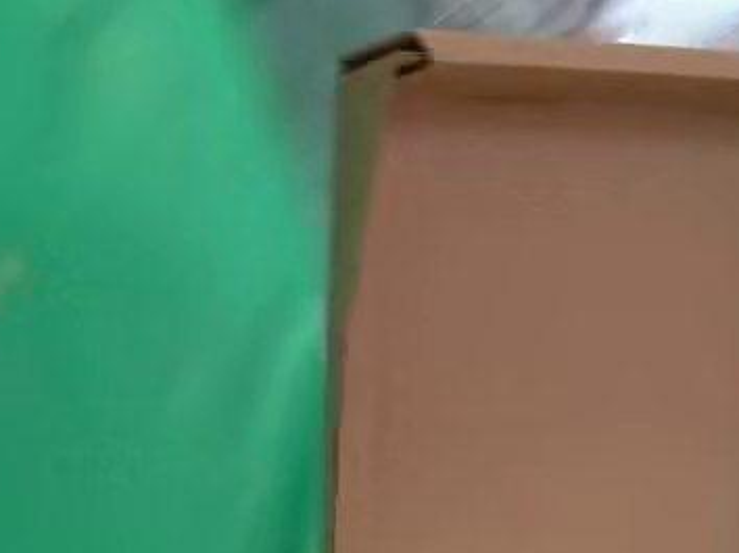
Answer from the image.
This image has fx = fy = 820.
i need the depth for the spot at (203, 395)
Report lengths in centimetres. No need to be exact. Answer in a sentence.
In this image, the depth of the spot at (203, 395) is roughly 46 cm.
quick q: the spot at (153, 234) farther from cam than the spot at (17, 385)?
yes
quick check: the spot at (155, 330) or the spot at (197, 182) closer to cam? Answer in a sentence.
Between the spot at (155, 330) and the spot at (197, 182), the one that comes first in depth is the spot at (155, 330).
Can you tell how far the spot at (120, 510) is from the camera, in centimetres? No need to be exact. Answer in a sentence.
The estimated depth of the spot at (120, 510) from the camera is 36 cm.
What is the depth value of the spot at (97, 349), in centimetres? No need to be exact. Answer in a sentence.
Relative to the camera, the spot at (97, 349) sits at a depth of 41 cm.
